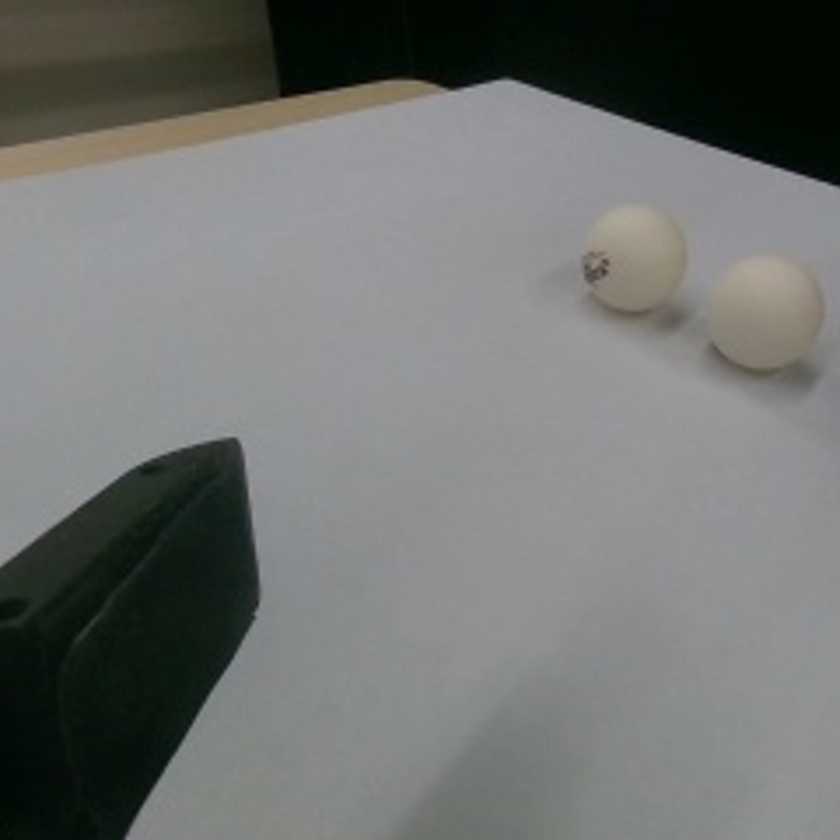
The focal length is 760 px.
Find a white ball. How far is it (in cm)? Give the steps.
Pixel: (635, 264)
Edges: (633, 204), (633, 309)
Span in the image = 309 - 204 = 105 px
Actual span: about 3.8 cm
Distance = focal length * actual span / span in the image = 760 * 3.8 / 105 = 27.5 cm
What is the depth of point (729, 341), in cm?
26.0
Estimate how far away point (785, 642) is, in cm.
18.1
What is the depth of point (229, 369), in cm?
24.2
